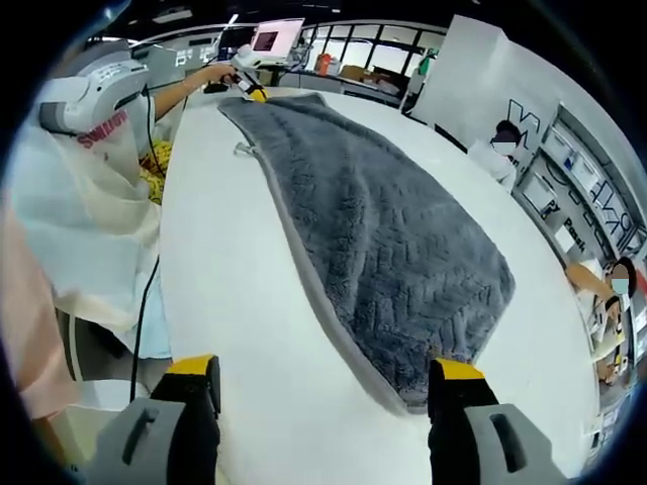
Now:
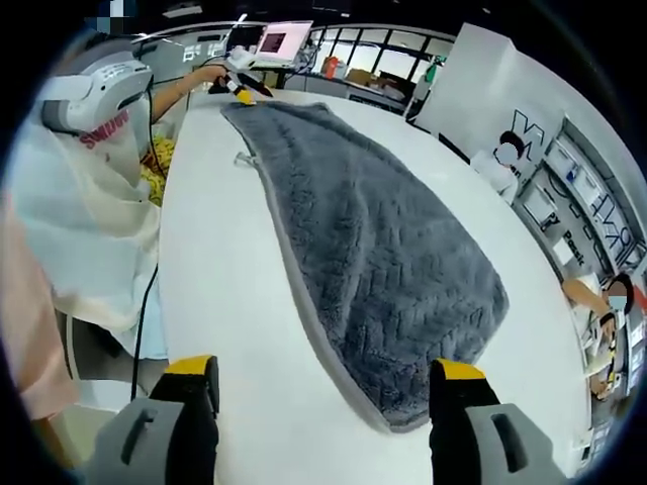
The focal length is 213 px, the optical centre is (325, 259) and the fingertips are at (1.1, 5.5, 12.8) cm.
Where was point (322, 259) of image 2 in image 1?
[327, 237]
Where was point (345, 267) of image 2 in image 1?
[350, 243]
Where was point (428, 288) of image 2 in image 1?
[434, 266]
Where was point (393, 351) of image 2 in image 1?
[405, 327]
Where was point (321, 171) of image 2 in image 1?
[321, 158]
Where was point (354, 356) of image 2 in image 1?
[365, 332]
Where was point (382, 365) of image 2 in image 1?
[395, 342]
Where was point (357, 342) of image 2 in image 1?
[367, 318]
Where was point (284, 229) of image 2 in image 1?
[287, 211]
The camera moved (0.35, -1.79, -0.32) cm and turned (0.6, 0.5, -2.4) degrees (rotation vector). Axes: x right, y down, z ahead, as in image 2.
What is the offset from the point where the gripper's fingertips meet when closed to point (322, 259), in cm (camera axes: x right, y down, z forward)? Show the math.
Same point in image 1: (327, 237)
Lens distortion: small
Without the rotation = (327, 237) rotated by (-0.6, -0.5, 2.4) degrees = (326, 239)
Parallax in y = 239 - 259 = -20 px
Pixels from centre = 239 - 259 = -20 px
Depth = (focal length * move down - pixels from centre * move ahead) / parallax = (213 * (-1.79) - (-20) * (-0.32)) / (-20) = (-381.27 - 6.4) / (-20) = -387.67 / (-20) = 19.4 cm
Right of the camera = (x - centre x) * depth / focal length = (322 - 325) * 19.4 / 213 = -0.3 cm
Down from the camera = (y - centre y) * depth / focal length = (259 - 259) * 19.4 / 213 = 0.0 cm
From the fingertips = (right, down, depth) - fingertips = (-0.3, 0.0, 19.4) - (1.1, 5.5, 12.8) = (-1.4, -5.5, 6.6) cm
Is that point where the fingertips would close? no
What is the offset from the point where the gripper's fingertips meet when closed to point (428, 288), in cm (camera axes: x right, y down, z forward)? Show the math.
Same point in image 1: (434, 266)
Lens distortion: too large to triangulate
Depth by eye ~ 21.5 cm
Right of the camera ~ 11.4 cm
Down from the camera ~ 3.3 cm
From the fingertips = (right, down, depth) - fingertips = (11.4, 3.3, 21.5) - (1.1, 5.5, 12.8) = (10.3, -2.2, 8.7) cm
Is that point where the fingertips would close? no
